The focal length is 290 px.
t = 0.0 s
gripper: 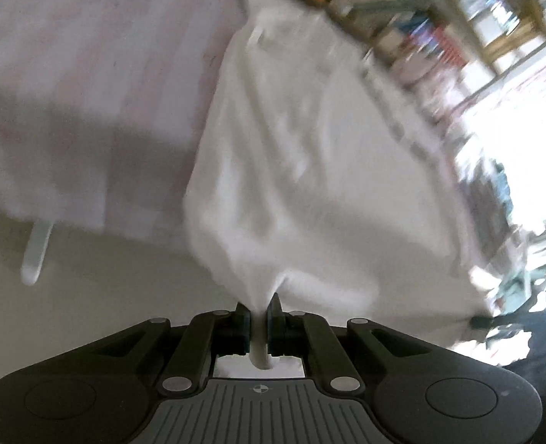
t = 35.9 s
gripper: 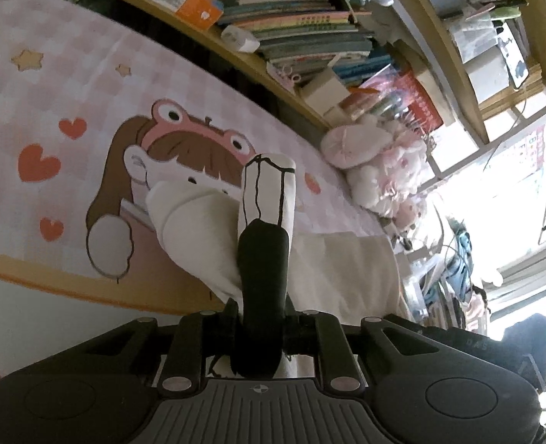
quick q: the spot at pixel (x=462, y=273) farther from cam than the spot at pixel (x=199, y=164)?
yes
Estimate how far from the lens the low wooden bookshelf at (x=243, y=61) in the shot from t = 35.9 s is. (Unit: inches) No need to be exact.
roughly 15 in
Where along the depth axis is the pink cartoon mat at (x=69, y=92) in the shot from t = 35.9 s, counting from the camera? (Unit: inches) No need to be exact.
roughly 7 in
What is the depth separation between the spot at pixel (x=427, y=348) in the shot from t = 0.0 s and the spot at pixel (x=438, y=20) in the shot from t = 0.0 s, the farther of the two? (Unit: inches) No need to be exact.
roughly 21 in
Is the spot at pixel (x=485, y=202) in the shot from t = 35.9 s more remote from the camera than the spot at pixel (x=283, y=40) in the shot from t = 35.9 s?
yes
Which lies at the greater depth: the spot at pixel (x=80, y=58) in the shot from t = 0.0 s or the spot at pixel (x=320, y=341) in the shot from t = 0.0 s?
the spot at pixel (x=80, y=58) in the shot from t = 0.0 s
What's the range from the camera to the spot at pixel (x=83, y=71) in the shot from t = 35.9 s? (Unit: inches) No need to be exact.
roughly 8 in
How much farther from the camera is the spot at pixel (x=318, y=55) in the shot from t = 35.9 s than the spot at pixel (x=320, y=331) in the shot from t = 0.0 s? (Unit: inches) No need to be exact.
14 in
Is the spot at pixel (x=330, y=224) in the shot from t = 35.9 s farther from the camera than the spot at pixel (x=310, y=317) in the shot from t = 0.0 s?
yes
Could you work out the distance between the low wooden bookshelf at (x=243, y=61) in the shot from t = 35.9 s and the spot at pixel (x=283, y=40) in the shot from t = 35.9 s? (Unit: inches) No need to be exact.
roughly 4 in
